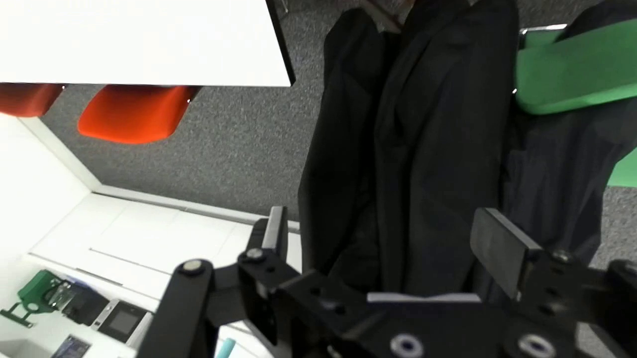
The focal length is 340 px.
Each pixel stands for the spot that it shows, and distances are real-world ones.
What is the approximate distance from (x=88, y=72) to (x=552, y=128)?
1025 mm

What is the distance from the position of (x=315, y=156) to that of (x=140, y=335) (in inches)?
100.62

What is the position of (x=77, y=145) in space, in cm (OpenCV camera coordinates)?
(-213.6, -30.0, 308.5)

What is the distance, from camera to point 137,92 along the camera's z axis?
1046 mm

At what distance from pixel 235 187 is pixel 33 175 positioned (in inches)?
80.03

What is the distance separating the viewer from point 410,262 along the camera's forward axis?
1.334ft

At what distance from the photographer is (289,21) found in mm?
1407

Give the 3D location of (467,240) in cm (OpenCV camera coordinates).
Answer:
(18.0, 7.3, 39.9)

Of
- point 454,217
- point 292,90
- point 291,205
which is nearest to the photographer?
point 454,217

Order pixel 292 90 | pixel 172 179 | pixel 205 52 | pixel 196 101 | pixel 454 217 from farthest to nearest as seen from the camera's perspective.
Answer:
pixel 172 179, pixel 196 101, pixel 292 90, pixel 205 52, pixel 454 217

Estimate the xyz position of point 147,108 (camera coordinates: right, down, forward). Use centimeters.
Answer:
(-48.3, -20.5, 98.9)

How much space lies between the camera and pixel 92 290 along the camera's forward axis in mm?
2896

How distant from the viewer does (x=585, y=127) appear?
1.567ft

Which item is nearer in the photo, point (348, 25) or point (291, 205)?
point (348, 25)

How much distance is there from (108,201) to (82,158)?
0.46 m

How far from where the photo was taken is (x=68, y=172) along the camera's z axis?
3369 millimetres

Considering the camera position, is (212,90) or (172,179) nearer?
(212,90)

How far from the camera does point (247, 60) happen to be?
66.4 centimetres

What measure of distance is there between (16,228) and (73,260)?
67.7cm

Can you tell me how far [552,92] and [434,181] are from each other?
27.3 centimetres

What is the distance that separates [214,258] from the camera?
2.50 metres

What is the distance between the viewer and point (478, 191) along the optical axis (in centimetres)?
42.7

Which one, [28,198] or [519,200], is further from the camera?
[28,198]
